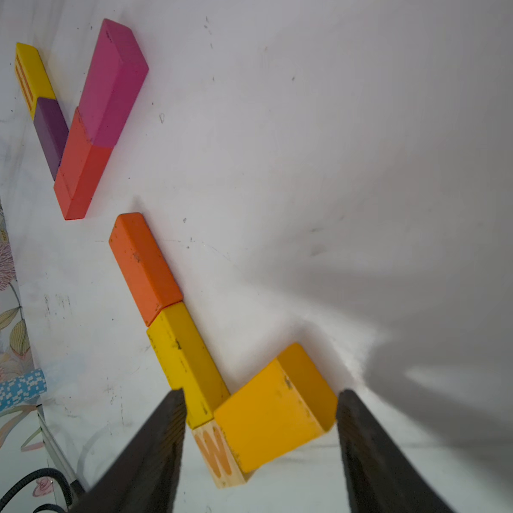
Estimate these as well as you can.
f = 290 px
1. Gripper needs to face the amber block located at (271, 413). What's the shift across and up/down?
Right 0.004 metres / down 0.018 metres
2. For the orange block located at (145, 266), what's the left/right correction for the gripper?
Left 0.065 metres
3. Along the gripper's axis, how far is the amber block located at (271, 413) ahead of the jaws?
0.011 metres
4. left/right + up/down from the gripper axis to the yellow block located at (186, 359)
Left 0.038 metres / down 0.027 metres
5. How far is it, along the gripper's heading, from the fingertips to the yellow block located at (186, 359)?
0.045 metres
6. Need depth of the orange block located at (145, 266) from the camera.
0.161 metres
